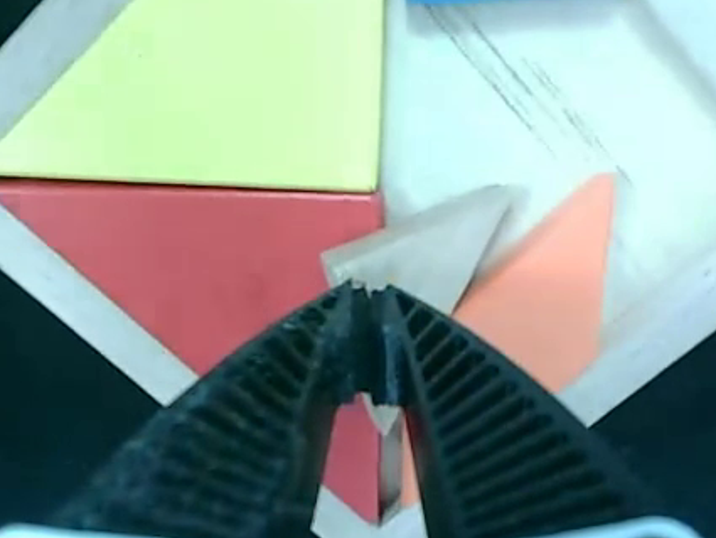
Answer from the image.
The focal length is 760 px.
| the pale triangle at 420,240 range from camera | 13.5 centimetres |
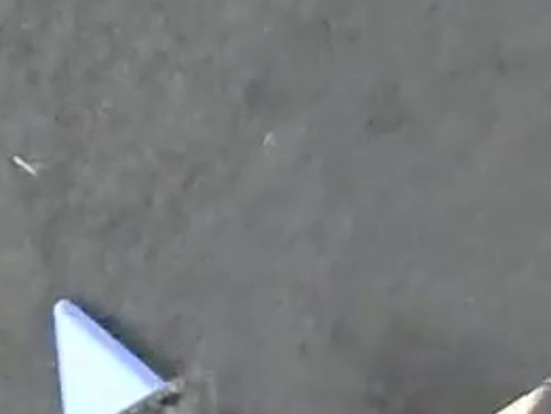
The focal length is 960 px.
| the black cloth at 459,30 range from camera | 16.9 centimetres |
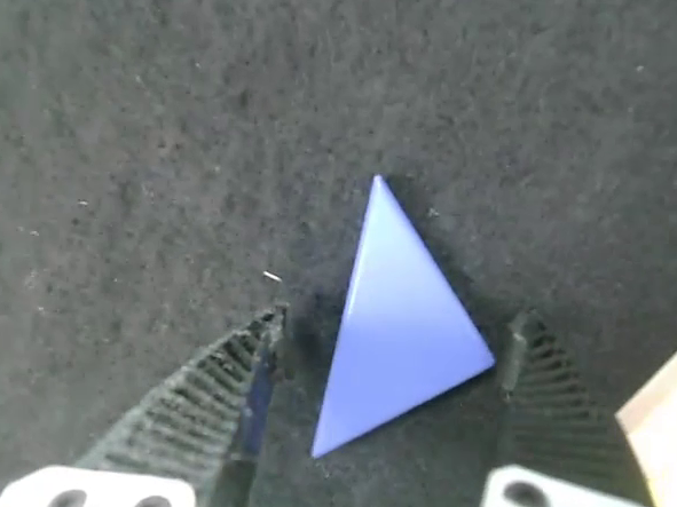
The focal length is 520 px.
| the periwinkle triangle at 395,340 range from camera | 12.4 centimetres |
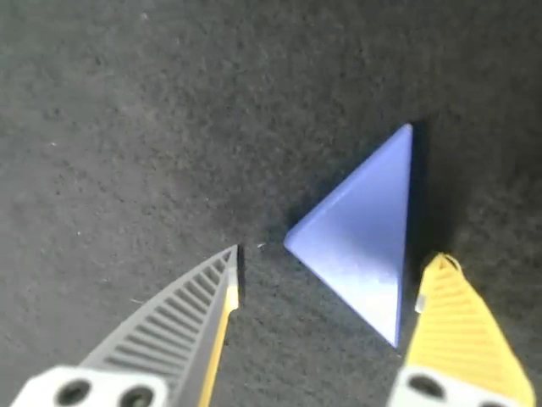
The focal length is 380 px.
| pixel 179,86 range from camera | 11.7 centimetres |
